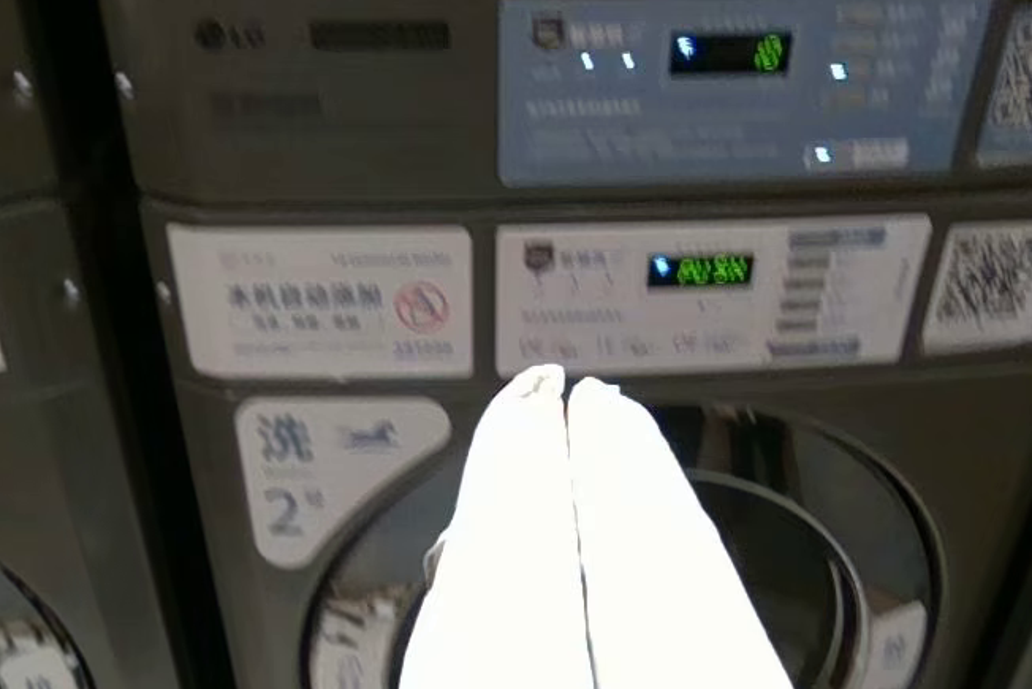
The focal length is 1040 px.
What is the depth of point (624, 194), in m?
0.616
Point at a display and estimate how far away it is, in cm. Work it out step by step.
Position in the image: (754, 53)
Edges: (670, 55), (790, 53)
Apparent size = √((790 − 670)² + (55 − 53)²) = 120 px
Actual size ≈ 6.8 cm
Depth = focal length × actual size / apparent size = 1040 × 6.8 / 120 = 58.9 cm
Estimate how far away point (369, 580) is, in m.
0.802
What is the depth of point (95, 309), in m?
0.695
